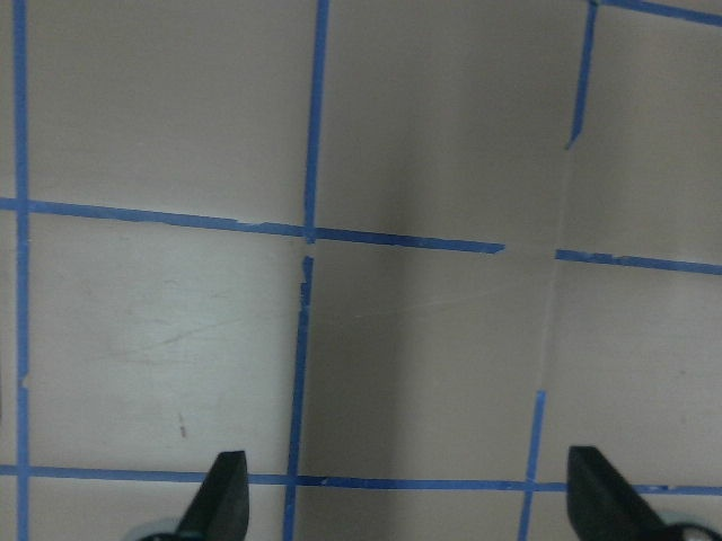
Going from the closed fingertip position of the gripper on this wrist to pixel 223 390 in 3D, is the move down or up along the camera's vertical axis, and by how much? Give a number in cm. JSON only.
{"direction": "down", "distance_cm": 5.1}

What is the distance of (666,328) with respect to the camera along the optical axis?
533mm

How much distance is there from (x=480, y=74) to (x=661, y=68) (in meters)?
0.180

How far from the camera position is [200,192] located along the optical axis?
0.455 m

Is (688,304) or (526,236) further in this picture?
(688,304)

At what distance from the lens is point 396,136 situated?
471mm

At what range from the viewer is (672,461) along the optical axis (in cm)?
55.4

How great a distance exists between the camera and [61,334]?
17.97 inches

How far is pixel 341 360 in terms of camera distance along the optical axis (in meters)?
0.492

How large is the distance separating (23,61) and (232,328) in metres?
0.278

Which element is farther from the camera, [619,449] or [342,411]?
[619,449]

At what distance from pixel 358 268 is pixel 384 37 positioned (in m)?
0.205

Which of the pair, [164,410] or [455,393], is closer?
[164,410]

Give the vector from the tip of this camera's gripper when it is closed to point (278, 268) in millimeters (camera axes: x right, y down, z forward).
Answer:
(-90, -61, 313)

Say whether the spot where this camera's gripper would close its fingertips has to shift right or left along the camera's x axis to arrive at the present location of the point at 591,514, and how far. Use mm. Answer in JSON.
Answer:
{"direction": "right", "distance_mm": 44}

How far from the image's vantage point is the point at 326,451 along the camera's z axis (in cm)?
50.2

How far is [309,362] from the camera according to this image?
0.488 metres

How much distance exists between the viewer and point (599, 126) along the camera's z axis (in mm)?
495

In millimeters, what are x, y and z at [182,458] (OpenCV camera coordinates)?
(-169, 172, 485)

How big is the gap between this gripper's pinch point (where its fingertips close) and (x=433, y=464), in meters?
0.387

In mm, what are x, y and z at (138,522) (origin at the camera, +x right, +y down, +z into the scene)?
(-211, 234, 488)

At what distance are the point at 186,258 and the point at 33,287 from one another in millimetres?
131

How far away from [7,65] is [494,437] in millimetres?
546

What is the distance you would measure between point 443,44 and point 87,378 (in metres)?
0.434

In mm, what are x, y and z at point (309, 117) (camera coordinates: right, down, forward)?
(-48, -136, 459)
